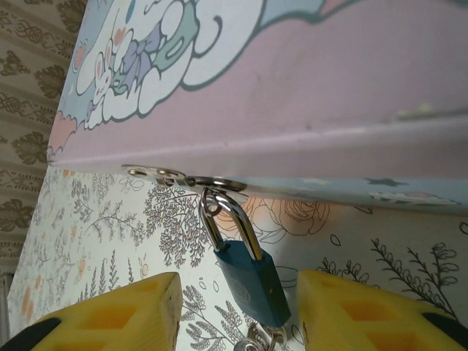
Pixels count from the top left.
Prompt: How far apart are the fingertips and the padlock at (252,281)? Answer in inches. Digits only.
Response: 0.2

